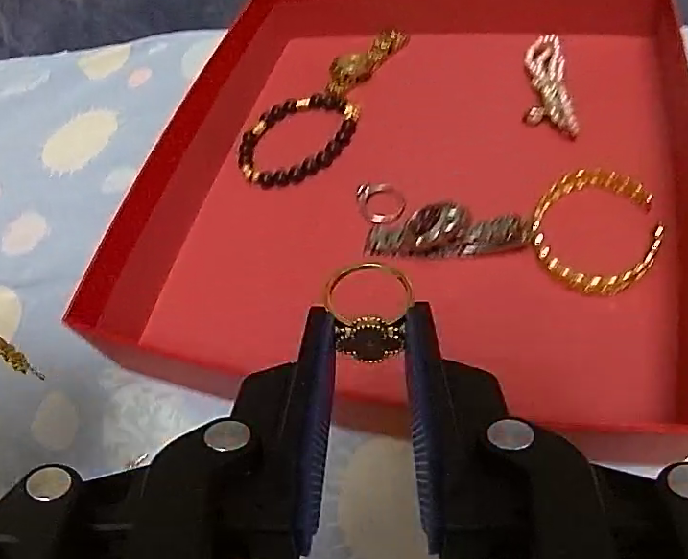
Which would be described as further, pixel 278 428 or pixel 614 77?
pixel 614 77

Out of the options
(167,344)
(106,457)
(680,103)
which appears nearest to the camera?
(680,103)

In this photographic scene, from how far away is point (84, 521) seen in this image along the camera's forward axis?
6.7 cm

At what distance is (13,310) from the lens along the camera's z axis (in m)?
0.302

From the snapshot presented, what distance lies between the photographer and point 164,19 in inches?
34.18

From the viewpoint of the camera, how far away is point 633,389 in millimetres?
200

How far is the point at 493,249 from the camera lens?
0.244 metres

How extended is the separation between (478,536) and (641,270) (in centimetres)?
18.4

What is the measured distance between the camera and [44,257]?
0.316 meters

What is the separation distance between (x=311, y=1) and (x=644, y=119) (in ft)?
0.683

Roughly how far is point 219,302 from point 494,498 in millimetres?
216

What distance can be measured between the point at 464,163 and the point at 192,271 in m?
0.143

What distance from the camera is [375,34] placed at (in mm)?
340

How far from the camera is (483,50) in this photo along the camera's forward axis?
31.1 centimetres

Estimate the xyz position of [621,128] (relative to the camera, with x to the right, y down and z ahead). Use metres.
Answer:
(0.136, -0.069, 0.259)

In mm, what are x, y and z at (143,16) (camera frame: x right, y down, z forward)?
(-340, -423, 871)

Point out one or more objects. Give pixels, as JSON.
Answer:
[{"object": "dark stone", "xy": [367, 305]}, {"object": "chain", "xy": [8, 358]}]

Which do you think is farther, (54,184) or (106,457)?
(54,184)
